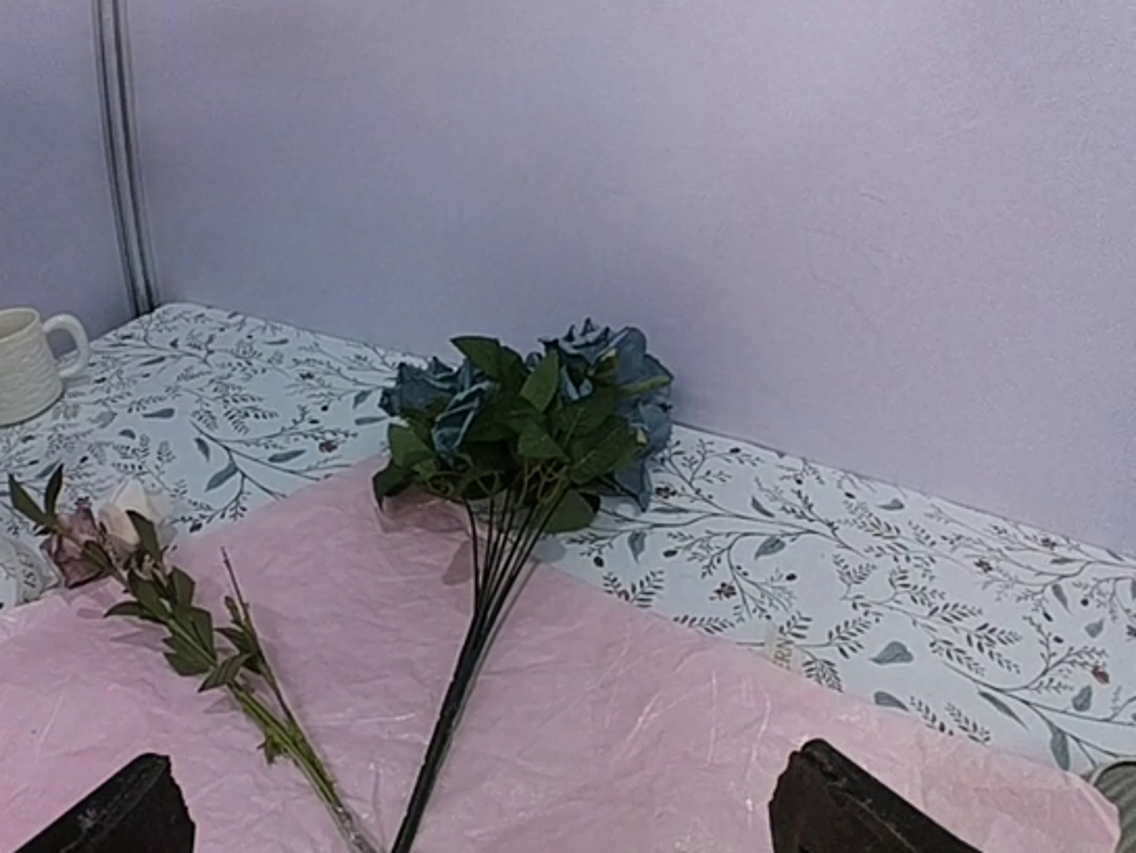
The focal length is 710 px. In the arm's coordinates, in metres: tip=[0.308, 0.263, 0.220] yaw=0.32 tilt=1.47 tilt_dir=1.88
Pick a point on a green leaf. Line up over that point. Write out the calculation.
Green leaf: pixel (540, 386)
Spot straight below the gripper: below the image
Offset right in the image ≈ 0.047 m
Offset up in the image ≈ 0.369 m
Image right, in the arm's axes = (cos(yaw), sin(yaw)) = (cos(0.32), sin(0.32)) = (0.949, 0.315)
Image up, in the arm's axes = (-sin(yaw), cos(yaw)) = (-0.315, 0.949)
Move = offset right × image right + offset up × image up = 0.047 × (0.949, 0.315) + 0.369 × (-0.315, 0.949) = (-0.072, 0.365) m
Target = tip + move = (0.308, 0.263) + (-0.072, 0.365) = (0.236, 0.628) m
Length of the move = √((-0.072)² + 0.365²) = 0.372 m
Lined up to begin with (within 0.02 m)? 0.372 ≥ 0.02, so no
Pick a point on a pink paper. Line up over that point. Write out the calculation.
Pink paper: pixel (624, 745)
Spot straight below the gripper: below the image
Offset right in the image ≈ 0.072 m
Offset up in the image ≈ 0.141 m
Image right, in the arm's axes = (cos(yaw), sin(yaw)) = (cos(0.32), sin(0.32)) = (0.949, 0.315)
Image up, in the arm's axes = (-sin(yaw), cos(yaw)) = (-0.315, 0.949)
Move = offset right × image right + offset up × image up = 0.072 × (0.949, 0.315) + 0.141 × (-0.315, 0.949) = (0.024, 0.156) m
Target = tip + move = (0.308, 0.263) + (0.024, 0.156) = (0.332, 0.419) m
Length of the move = √(0.024² + 0.156²) = 0.158 m
Lined up to begin with (within 0.02 m)? 0.158 ≥ 0.02, so no
